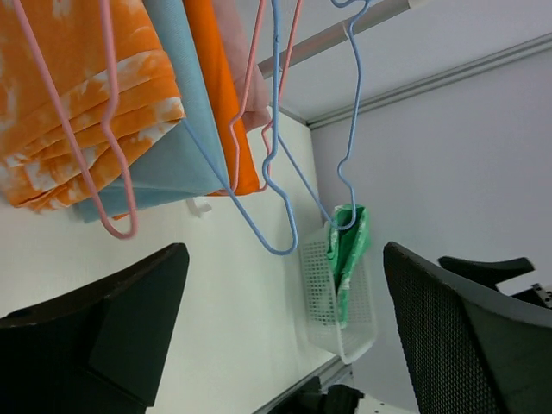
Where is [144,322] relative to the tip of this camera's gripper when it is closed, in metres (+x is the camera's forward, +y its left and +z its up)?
(-0.044, 0.044, -0.017)

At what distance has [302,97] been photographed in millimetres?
959

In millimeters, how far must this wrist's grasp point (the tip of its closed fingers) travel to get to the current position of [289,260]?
718

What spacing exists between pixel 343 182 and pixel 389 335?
46.8cm

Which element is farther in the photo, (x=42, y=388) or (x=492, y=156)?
(x=492, y=156)

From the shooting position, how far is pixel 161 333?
119 millimetres

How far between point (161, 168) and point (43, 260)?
0.681 feet

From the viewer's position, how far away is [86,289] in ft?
0.295

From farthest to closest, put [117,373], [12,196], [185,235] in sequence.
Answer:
[185,235], [12,196], [117,373]

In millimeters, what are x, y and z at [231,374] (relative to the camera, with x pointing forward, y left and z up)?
(623, 91, -311)

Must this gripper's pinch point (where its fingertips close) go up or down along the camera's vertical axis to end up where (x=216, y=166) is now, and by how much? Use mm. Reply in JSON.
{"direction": "up", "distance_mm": 59}

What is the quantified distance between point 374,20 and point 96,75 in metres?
0.295

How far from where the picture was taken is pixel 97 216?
43.6 centimetres

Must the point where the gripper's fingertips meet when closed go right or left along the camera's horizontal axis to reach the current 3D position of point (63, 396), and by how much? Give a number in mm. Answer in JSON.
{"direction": "left", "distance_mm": 47}

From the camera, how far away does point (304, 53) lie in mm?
428

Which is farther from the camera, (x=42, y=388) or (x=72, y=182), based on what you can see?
(x=72, y=182)

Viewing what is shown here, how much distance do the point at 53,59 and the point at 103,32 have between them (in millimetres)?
62

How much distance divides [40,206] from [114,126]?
0.184 metres

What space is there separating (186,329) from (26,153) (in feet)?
1.163

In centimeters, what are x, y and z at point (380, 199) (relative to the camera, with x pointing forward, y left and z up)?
(101.1, -30.1, 2.4)

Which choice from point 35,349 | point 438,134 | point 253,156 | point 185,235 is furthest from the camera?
point 438,134

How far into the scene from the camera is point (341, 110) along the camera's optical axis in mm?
1070

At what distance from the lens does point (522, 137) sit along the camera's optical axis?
0.827 metres

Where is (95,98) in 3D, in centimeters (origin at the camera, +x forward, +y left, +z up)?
(27.5, 15.3, 9.0)

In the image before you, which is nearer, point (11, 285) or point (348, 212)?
point (11, 285)

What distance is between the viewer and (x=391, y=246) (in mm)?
144

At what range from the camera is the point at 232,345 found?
0.640 metres
